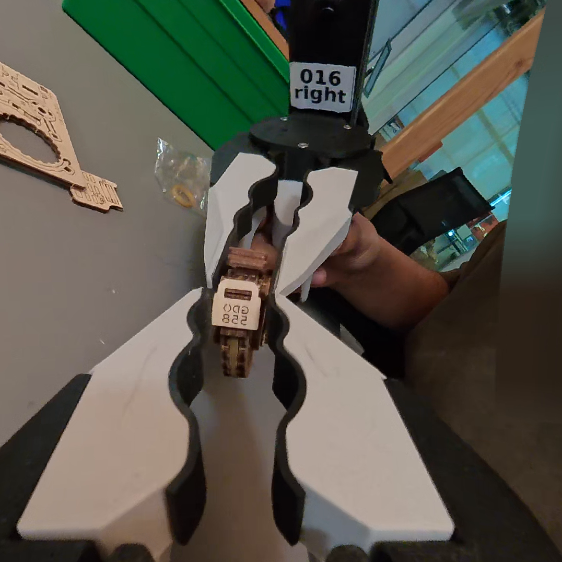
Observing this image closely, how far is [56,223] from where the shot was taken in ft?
0.664

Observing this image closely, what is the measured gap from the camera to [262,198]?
0.770 feet

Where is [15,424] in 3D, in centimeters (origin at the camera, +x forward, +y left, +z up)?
(12.6, 8.8, -4.8)

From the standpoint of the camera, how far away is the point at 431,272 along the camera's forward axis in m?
0.414

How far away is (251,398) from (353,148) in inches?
6.05

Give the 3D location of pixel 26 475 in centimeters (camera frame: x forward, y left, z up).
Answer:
(6.4, 4.3, -3.3)

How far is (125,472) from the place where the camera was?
0.066 metres

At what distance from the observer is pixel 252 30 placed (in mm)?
589

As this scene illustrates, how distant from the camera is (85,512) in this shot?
5.9cm

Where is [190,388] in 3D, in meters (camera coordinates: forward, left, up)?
(0.094, 0.022, -0.026)

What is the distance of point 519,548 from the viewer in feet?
0.198

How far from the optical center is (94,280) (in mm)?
198

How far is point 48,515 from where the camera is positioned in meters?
0.058
